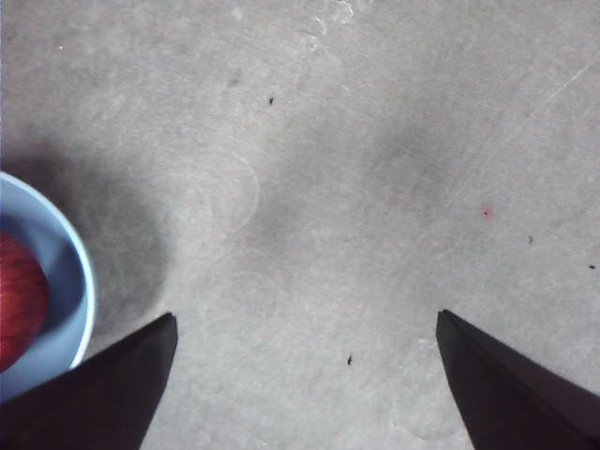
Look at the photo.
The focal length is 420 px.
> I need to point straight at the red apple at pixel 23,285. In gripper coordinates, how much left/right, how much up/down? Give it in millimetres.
Left 125mm; down 20mm.
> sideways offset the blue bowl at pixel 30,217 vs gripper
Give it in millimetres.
Left 139mm.
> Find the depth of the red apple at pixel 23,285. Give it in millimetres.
186mm.
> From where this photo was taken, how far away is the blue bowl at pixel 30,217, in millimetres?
211mm.
